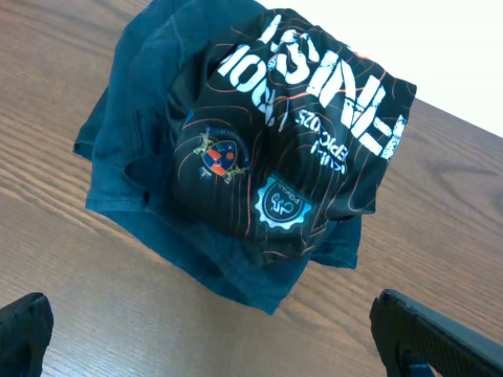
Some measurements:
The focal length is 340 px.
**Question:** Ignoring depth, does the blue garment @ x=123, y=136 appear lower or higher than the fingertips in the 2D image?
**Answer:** higher

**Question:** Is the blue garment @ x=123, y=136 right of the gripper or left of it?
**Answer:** left

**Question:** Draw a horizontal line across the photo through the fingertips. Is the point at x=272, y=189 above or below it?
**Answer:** above

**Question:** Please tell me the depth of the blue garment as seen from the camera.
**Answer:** 30.2 centimetres

